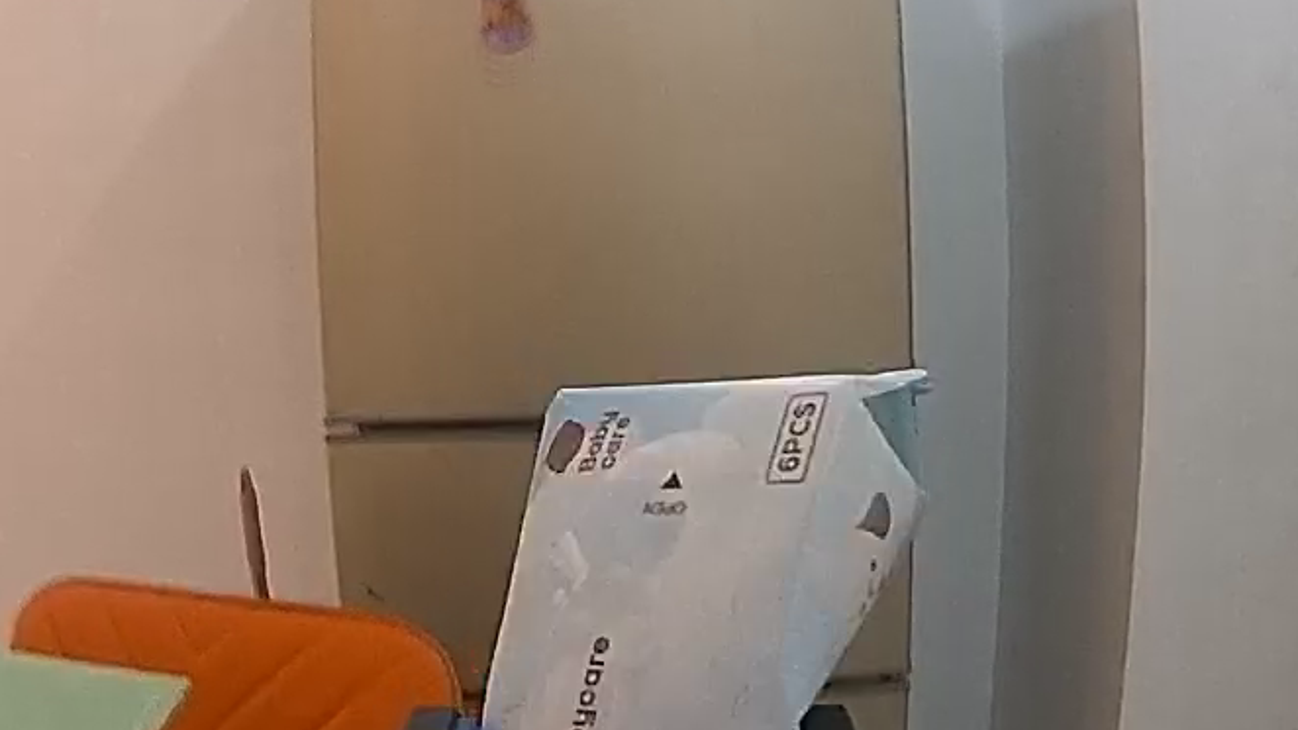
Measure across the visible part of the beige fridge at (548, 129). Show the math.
Actual size: about 50.7 cm
Opposite edges: (315, 138), (903, 116)
Size in pixels = sqrt((903 - 315)^2 + (138 - 116)^2) = 588 px
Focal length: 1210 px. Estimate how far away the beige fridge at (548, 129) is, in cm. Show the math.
Depth = focal length * actual size / size in pixels = 1210 * 50.7 / 588 = 104.3 cm
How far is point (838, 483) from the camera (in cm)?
10.9
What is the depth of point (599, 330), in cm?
101.8
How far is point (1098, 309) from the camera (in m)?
1.210
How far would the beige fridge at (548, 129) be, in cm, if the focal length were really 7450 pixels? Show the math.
Depth = focal length * actual size / size in pixels = 7450 * 50.7 / 588 = 642.4 cm
